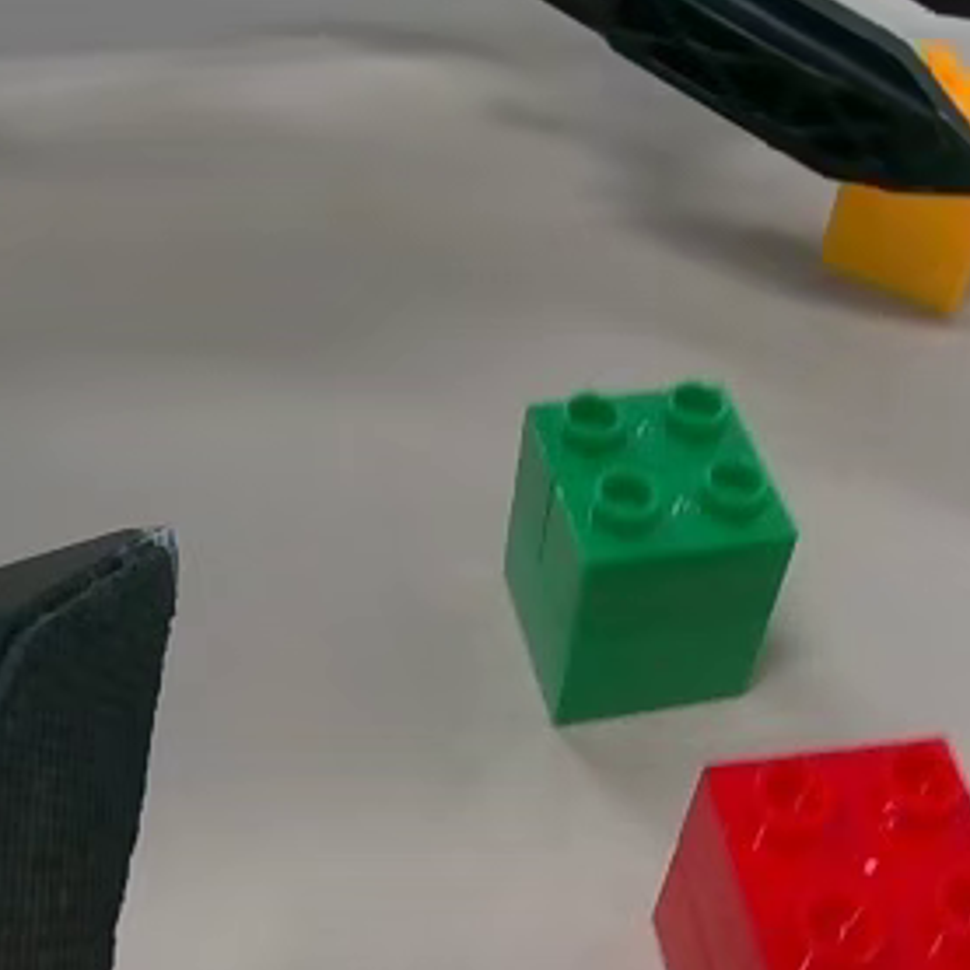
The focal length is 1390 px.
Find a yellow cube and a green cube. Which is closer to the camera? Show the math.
Yellow cube: at (929, 232), depth ≈ 26.6 cm
Green cube: at (649, 541), depth ≈ 17.7 cm
Comparison: 17.7 < 26.6
Answer: green cube
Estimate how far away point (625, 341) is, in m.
0.261
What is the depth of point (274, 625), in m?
0.209
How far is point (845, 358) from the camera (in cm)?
26.5
